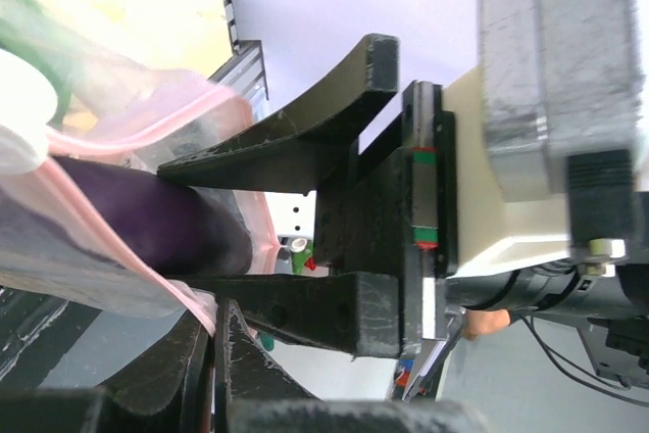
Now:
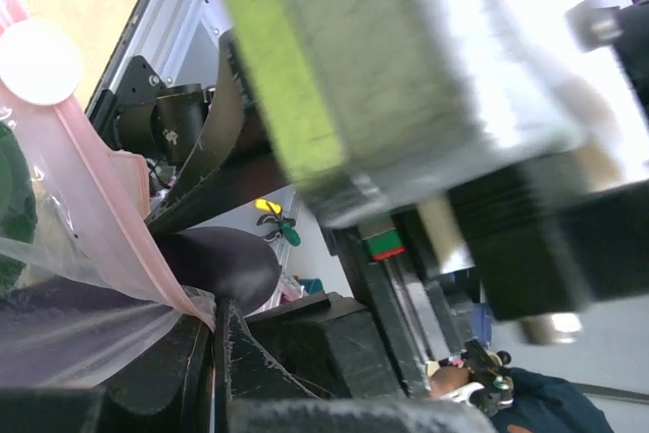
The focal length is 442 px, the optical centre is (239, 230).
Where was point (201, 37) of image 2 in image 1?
hidden
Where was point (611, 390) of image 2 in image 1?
out of view
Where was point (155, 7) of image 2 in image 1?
[225, 86]
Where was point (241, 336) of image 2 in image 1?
on the gripper
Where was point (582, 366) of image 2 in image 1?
out of view
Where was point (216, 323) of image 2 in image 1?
on the gripper
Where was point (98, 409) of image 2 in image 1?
on the gripper
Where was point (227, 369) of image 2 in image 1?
on the gripper
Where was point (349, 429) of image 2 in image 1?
on the gripper
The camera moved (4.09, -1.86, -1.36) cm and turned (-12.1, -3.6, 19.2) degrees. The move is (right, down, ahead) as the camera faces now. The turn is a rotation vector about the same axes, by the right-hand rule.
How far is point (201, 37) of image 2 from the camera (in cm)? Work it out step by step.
In image 1: hidden, so can't triangulate
Depth by eye ≈ 67.7 cm
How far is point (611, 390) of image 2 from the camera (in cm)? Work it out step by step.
In image 1: out of view, so can't triangulate
Depth by eye ≈ 197.9 cm
